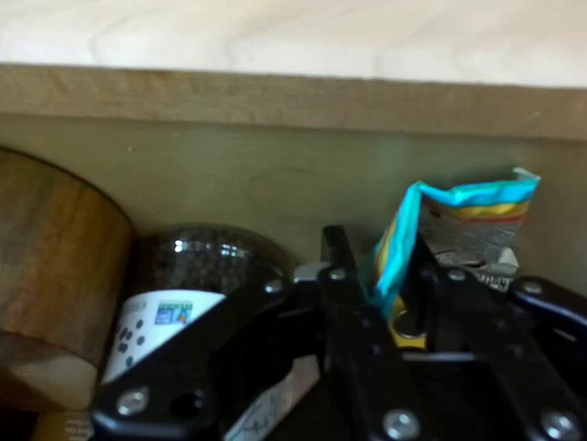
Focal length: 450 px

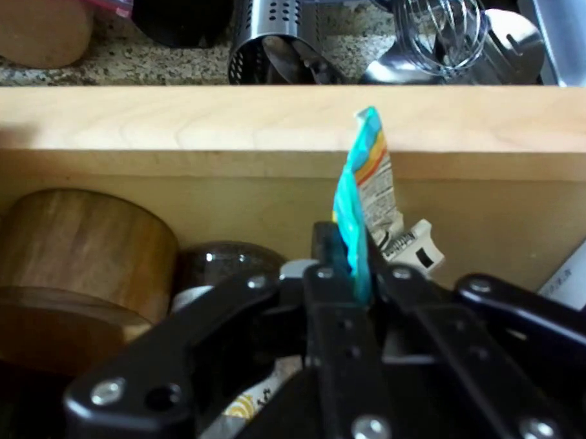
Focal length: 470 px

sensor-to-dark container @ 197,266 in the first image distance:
17 cm.
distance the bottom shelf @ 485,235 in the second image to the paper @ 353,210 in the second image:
13 cm.
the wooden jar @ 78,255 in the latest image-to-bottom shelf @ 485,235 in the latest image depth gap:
5 cm.
